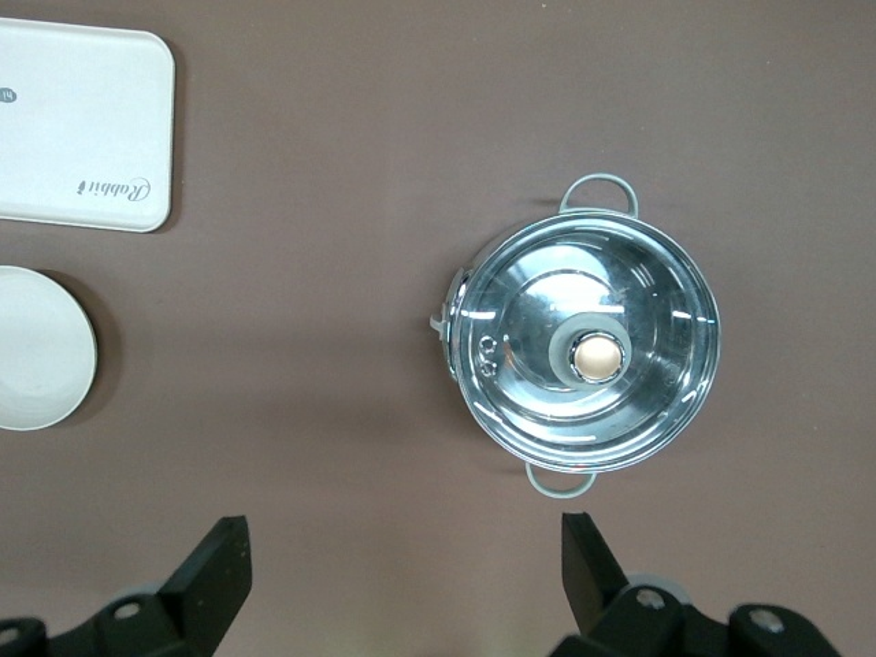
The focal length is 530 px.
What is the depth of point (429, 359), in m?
0.62
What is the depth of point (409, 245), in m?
0.61
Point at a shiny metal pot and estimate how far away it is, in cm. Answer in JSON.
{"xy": [579, 329], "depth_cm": 44.0}
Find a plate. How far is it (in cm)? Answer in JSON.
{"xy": [47, 336], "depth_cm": 63.9}
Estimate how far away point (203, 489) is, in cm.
66.0
